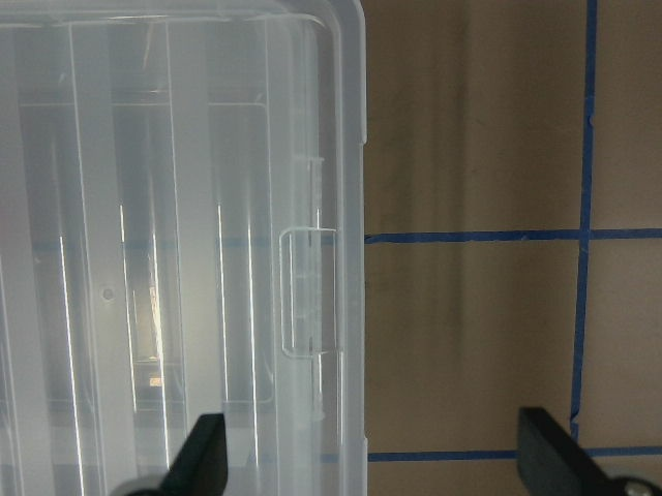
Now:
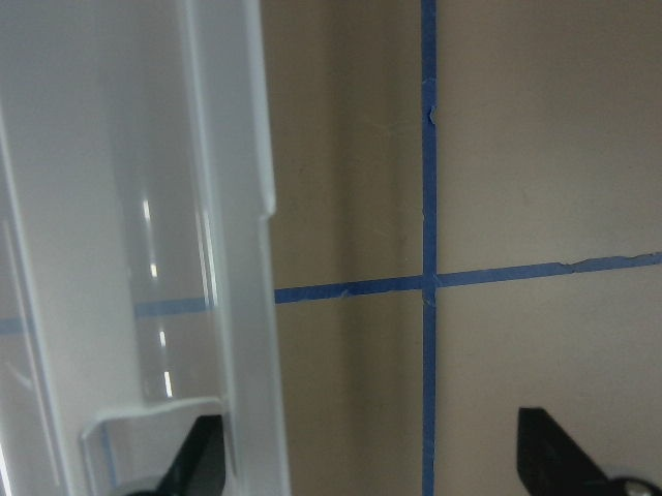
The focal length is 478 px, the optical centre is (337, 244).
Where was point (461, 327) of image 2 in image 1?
[606, 270]
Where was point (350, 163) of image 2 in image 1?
[532, 150]
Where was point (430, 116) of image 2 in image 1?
[589, 120]
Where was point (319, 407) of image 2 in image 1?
[500, 318]
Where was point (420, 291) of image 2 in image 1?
[577, 241]
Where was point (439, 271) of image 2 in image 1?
[591, 227]
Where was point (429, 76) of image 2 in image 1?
[590, 94]
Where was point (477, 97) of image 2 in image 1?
[623, 108]
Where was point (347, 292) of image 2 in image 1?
[525, 237]
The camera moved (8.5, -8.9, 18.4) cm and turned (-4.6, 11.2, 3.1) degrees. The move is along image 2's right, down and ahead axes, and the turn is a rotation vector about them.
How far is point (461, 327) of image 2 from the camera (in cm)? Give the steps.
Match in image 1: (606, 270)
Lens distortion: small
Corrected for the turn = (606, 270) rotated by (4.6, -11.2, -3.1) degrees = (494, 220)
Disparity in y = 220 − 327 = -107 px
Pixels from centre = 220 − 244 = -24 px
Depth = (focal length × move down − pixels from centre × move ahead) ÷ disparity = (478 × (-8.9) − (-24) × 18.4) ÷ (-107) = (-4254.2 − (-441.6)) ÷ (-107) = -3812.6 ÷ (-107) = 35.6 cm
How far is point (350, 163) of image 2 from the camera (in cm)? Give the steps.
Match in image 1: (532, 150)
Lens distortion: small
Corrected for the turn = (532, 150) rotated by (4.6, -11.2, -3.1) degrees = (426, 108)
Disparity in x = 426 − 350 = 76 px
Pixels from centre = 426 − 337 = 89 px
Depth = (focal length × move right − pixels from centre × move ahead) ÷ disparity = (478 × 8.5 − 89 × 18.4) ÷ 76 = (4063 − 1637.6) ÷ 76 = 2425.4 ÷ 76 = 31.9 cm
